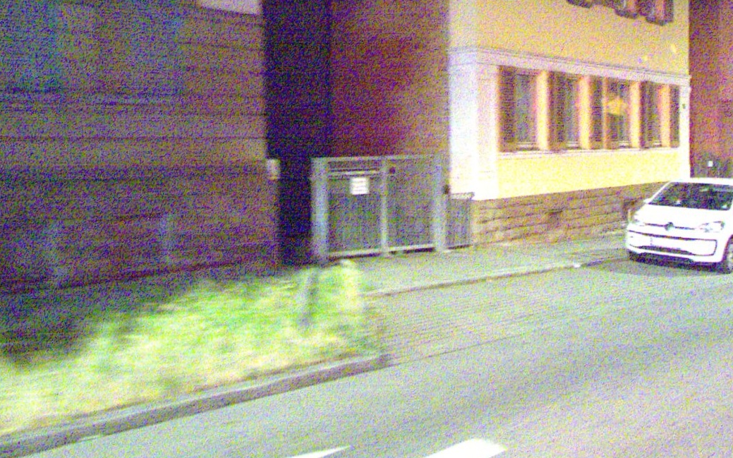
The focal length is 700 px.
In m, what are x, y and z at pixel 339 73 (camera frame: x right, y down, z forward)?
(-0.60, -3.28, 15.13)

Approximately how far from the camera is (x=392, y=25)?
549 inches

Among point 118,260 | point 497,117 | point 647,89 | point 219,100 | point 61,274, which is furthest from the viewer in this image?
point 647,89

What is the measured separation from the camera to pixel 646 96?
17173 millimetres

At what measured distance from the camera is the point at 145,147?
8.08m

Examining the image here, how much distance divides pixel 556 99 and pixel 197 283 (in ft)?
29.4

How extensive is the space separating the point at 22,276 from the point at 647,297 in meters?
7.39

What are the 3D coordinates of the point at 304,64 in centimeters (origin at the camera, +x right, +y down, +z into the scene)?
(-145, -366, 1590)

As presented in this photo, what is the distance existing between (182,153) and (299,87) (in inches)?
314

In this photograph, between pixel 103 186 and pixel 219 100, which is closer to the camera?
pixel 103 186

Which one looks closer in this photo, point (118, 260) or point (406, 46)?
point (118, 260)

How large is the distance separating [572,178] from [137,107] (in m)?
9.98

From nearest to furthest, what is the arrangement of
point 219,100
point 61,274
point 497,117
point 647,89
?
point 61,274 → point 219,100 → point 497,117 → point 647,89

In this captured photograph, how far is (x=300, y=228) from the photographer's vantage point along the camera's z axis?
13701mm

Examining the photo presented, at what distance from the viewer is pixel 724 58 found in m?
22.1

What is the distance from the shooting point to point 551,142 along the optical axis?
1436 centimetres

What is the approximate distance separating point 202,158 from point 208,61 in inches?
46.8

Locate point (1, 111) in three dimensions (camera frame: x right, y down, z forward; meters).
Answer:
(-3.78, -1.16, 6.90)

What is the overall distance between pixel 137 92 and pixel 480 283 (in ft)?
16.4

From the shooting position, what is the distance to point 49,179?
23.8 ft

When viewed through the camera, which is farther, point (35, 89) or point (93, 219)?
point (93, 219)

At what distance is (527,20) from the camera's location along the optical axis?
1357 cm

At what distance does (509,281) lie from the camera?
981 cm
